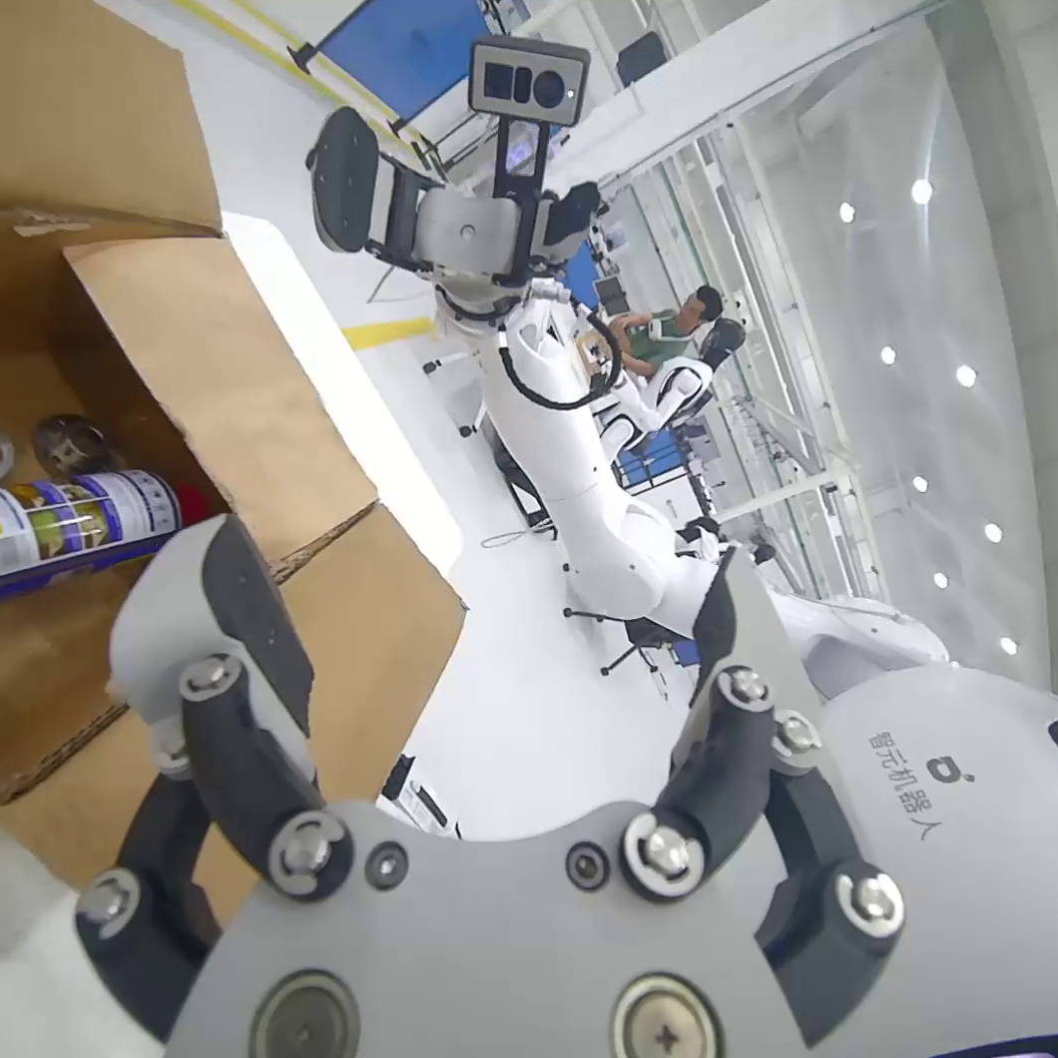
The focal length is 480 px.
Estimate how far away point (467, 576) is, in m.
2.212
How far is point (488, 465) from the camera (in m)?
2.871
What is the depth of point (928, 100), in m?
4.700
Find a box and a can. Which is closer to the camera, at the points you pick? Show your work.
Box: pixel (257, 401), depth ≈ 33.7 cm
Can: pixel (18, 546), depth ≈ 25.2 cm
Compare the depths: 25.2 < 33.7
Closer: can
